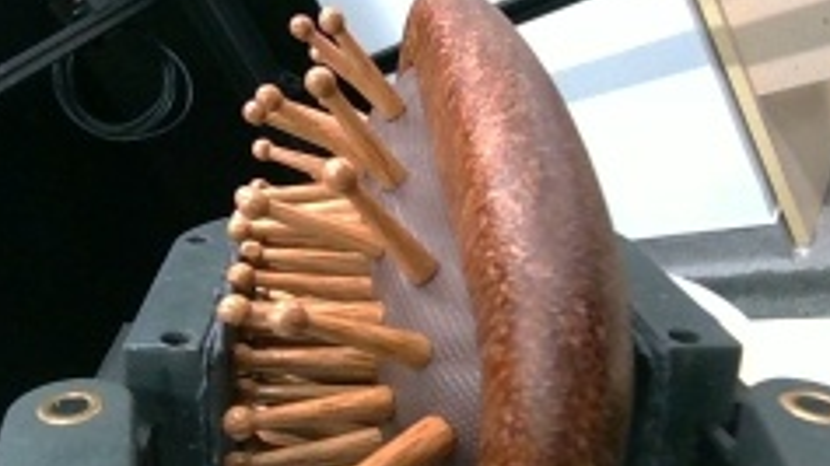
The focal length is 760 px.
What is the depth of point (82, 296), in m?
1.395
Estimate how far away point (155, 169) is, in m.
1.494
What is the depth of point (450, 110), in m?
0.086
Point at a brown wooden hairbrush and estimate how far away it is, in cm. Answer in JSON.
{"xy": [425, 422], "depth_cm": 8.3}
